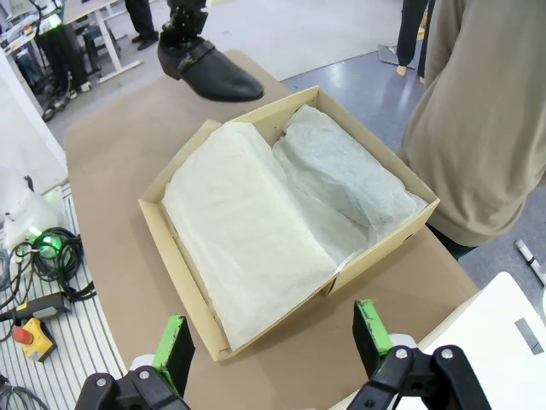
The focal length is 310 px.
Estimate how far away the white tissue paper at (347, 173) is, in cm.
53.5
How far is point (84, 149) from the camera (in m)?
0.784
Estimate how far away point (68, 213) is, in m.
0.702
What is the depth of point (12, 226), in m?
0.619
